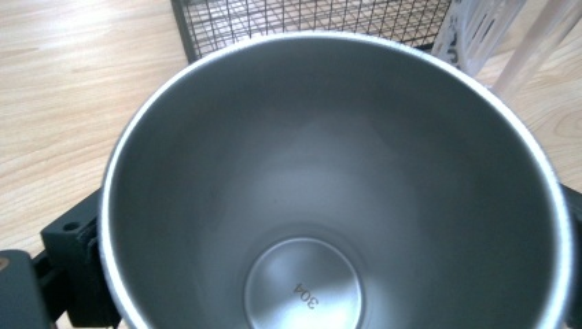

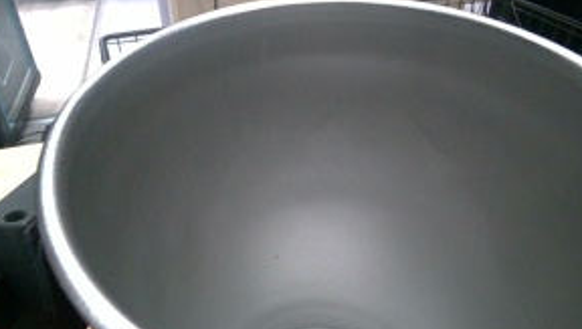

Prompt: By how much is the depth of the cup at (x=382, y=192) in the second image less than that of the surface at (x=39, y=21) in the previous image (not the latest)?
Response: 18.8cm

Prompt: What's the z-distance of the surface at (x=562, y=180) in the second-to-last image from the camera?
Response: around 21.3cm

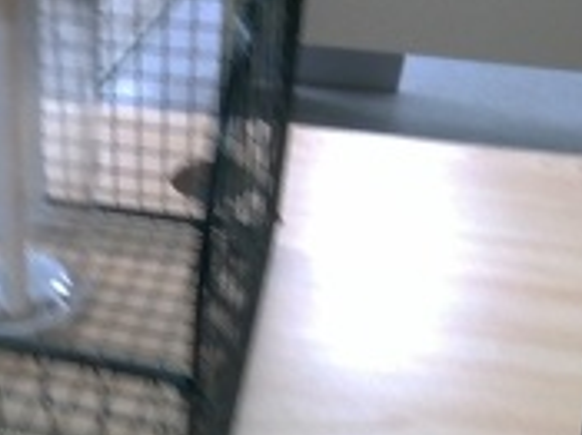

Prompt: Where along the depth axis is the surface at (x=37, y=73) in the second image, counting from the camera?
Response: around 180.5cm

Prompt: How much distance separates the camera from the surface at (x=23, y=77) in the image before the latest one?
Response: around 167.0cm

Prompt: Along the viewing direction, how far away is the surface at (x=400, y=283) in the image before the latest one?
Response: around 14.6cm

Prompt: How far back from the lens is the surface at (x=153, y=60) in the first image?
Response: around 29.2cm

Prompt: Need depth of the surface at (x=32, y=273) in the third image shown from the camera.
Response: around 25.8cm

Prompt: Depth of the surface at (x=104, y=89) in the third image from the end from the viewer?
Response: around 26.7cm

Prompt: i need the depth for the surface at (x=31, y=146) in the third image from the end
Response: around 22.9cm

